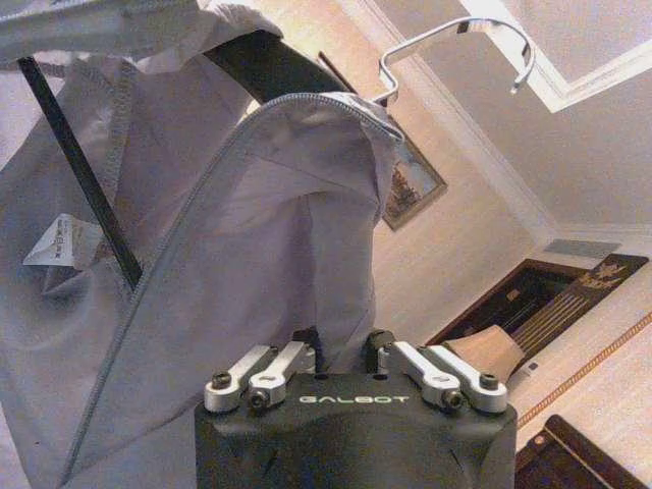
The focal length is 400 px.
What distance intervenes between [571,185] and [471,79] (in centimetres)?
109.3

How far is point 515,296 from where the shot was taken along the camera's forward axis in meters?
3.469

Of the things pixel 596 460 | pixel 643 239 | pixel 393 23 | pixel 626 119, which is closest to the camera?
pixel 596 460

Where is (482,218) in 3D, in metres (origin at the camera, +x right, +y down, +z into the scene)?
(1.446, -0.260, 3.567)

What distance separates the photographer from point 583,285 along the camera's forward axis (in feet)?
8.486

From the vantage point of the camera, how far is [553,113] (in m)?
2.532

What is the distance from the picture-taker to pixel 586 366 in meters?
2.041

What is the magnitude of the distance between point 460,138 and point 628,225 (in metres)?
1.435

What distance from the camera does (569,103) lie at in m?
2.356

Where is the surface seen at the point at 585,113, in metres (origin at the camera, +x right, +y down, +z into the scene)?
(1.542, -0.782, 2.305)

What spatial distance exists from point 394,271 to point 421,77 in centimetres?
171.7

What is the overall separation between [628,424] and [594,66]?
5.984ft

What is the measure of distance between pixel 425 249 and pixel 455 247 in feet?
0.909

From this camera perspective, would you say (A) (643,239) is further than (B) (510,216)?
No

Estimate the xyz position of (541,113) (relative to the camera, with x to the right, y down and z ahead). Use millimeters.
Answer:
(1465, -891, 2629)

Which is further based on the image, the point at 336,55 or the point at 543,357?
the point at 336,55

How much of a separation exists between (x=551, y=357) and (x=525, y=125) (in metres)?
1.642

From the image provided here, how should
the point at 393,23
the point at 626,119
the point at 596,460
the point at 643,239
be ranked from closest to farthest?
the point at 596,460 < the point at 626,119 < the point at 643,239 < the point at 393,23

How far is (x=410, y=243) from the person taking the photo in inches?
140.86

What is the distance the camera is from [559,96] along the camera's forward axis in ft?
8.086

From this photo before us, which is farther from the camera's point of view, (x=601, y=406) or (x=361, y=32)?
(x=361, y=32)

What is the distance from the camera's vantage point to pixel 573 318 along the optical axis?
2.410 metres

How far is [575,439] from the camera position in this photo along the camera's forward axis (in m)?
1.651
